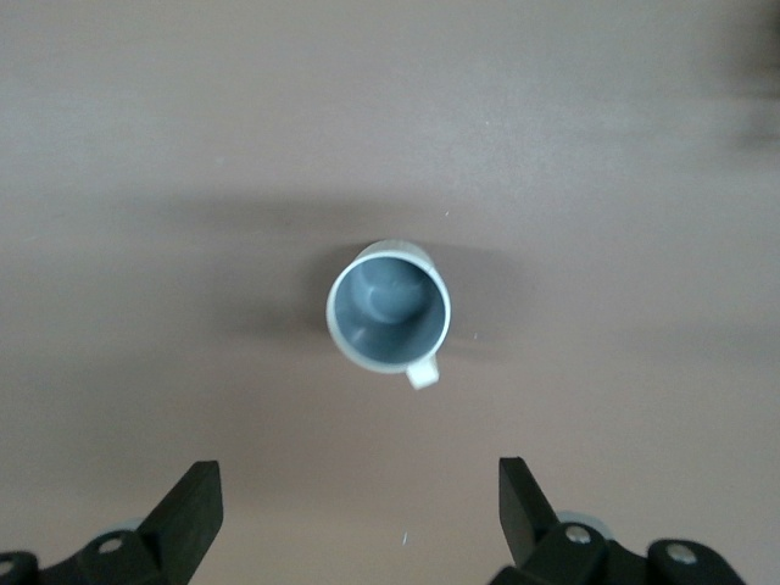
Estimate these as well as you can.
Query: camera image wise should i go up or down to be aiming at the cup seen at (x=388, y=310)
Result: Up.
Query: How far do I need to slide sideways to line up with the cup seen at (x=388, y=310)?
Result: Right 0.9 cm.
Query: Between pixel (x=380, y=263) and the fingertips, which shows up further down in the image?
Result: The fingertips.
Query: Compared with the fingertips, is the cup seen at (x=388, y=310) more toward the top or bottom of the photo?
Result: Top.
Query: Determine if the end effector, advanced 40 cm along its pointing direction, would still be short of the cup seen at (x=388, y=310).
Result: No.
